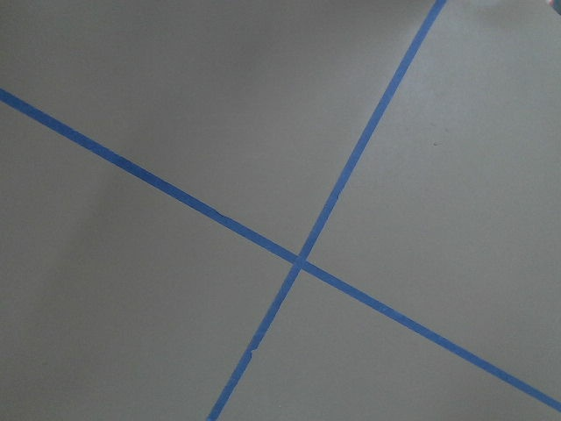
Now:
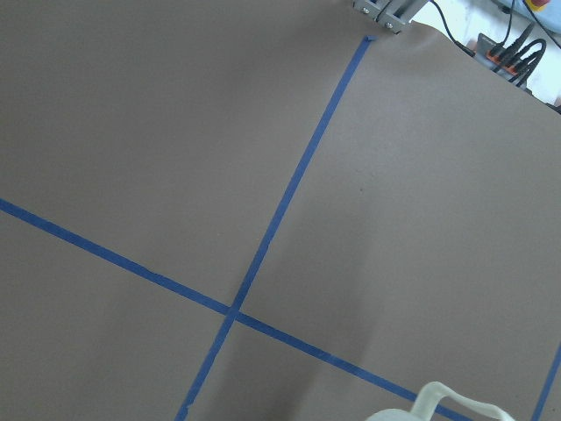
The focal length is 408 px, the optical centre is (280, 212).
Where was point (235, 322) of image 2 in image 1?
[302, 271]
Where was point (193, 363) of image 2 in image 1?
[258, 309]
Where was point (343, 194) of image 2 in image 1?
[416, 147]
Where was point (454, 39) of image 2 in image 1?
out of view
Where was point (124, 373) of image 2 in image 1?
[190, 314]
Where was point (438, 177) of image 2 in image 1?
[513, 137]
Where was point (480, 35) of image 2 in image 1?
out of view
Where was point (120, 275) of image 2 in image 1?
[190, 216]
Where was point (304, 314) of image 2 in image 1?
[370, 268]
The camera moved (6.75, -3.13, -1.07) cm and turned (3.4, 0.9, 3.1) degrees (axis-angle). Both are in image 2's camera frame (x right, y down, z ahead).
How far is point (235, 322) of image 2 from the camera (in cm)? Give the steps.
Match in image 1: (302, 271)
Lens distortion: small
Without the rotation = (302, 271) rotated by (-3.4, -0.9, -3.1) degrees = (300, 295)
Shift in x = 300 - 235 = 65 px
Pixels from centre = 300 - 280 = 20 px
Depth = (focal length × move right - pixels from centre × move ahead) / shift = (408 × 6.75 - 20 × (-1.07)) / 65 = (2754 - (-21.4)) / 65 = 2775.4 / 65 = 42.7 cm
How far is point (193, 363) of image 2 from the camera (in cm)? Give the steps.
Match in image 1: (258, 309)
Lens distortion: small
Without the rotation = (258, 309) rotated by (-3.4, -0.9, -3.1) degrees = (257, 336)
Shift in x = 257 - 193 = 64 px
Pixels from centre = 257 - 280 = -23 px
Depth = (focal length × move right - pixels from centre × move ahead) / shift = (408 × 6.75 - (-23) × (-1.07)) / 64 = (2754 - 24.61) / 64 = 2729.39 / 64 = 42.6 cm
